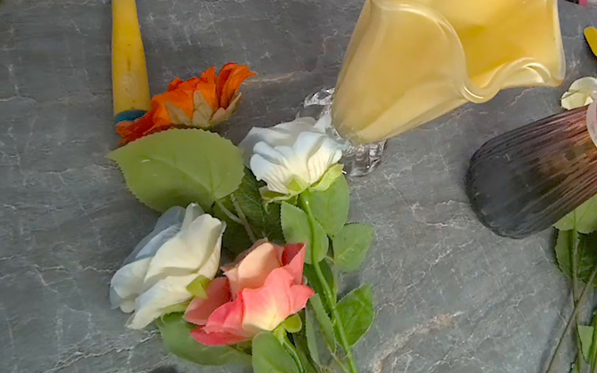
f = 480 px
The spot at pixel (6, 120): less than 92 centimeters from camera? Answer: Yes
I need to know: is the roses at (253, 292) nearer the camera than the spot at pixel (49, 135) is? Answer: Yes
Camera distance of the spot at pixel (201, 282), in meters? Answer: 0.354 meters
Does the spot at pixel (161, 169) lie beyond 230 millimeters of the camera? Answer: Yes
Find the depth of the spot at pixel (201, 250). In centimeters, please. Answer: 35.3 centimeters
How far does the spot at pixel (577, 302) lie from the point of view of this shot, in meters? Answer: 0.489 meters
